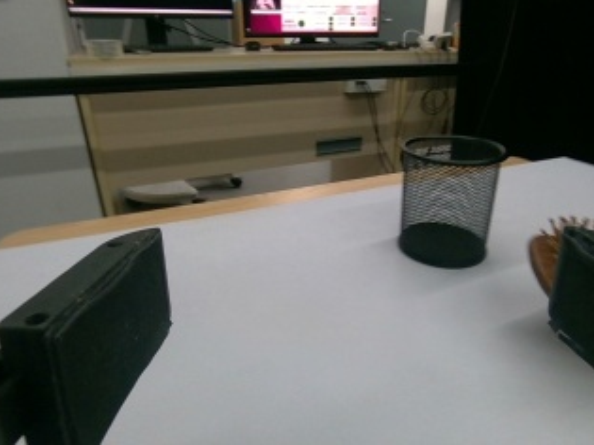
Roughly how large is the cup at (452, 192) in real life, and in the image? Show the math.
Actual size ~ 12.4 cm
Endpoints: (449, 267), (455, 137)
Size in the image = sqrt((455 - 449)**2 + (267 - 137)**2) = 130 px
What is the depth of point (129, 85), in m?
1.014
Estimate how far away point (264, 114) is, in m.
1.497
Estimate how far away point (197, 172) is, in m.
1.491
